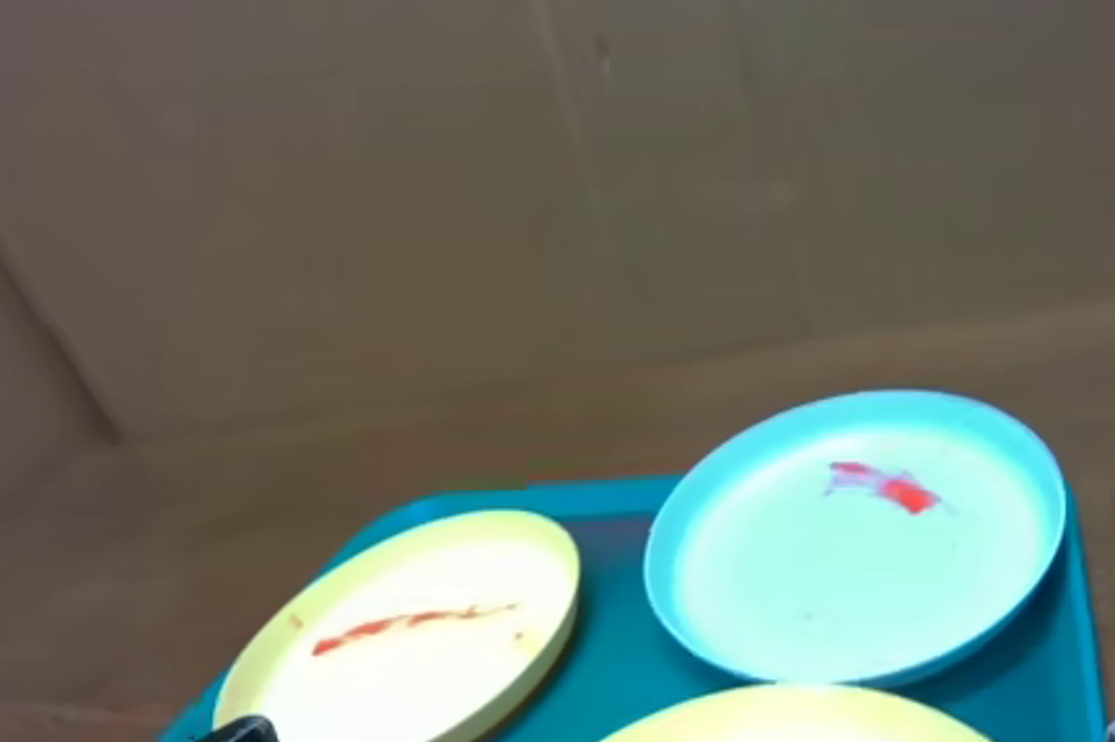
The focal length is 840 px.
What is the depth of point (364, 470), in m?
0.672
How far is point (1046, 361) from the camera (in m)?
0.511
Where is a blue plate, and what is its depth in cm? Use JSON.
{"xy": [856, 540], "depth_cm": 38.8}
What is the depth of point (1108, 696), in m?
0.290
